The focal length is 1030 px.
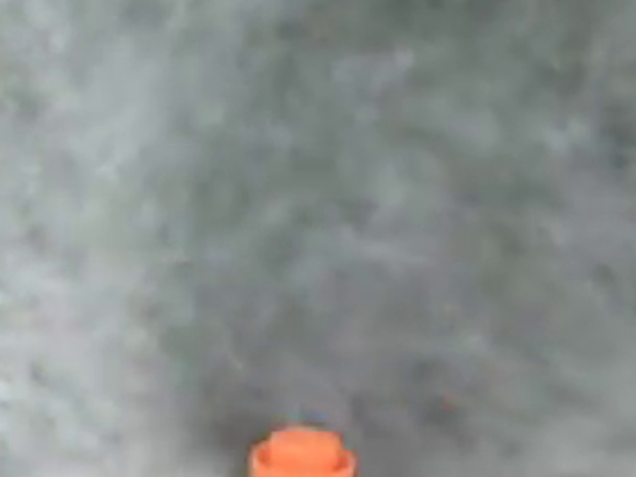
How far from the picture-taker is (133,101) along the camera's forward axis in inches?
4.87

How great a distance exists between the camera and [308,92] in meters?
0.121

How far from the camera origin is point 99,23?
0.403 ft

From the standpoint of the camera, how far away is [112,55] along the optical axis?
123mm

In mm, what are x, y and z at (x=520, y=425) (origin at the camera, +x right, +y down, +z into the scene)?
(25, 23, 124)

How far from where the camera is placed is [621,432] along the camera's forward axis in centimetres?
12.3

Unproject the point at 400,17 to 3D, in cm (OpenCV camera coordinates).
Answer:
(0.9, -2.5, 11.9)

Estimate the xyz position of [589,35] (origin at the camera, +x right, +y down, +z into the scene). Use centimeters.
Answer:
(3.0, -2.3, 11.7)

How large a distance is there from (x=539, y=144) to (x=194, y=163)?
0.040 m

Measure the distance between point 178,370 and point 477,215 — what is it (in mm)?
41

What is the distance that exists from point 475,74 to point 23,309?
6.1cm

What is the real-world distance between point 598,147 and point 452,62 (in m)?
0.019

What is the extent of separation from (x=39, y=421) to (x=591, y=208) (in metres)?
0.073

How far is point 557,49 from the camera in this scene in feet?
0.387

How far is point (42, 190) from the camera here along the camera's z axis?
0.414 ft

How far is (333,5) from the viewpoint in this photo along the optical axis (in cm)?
12.0

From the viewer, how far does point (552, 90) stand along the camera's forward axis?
4.67 inches
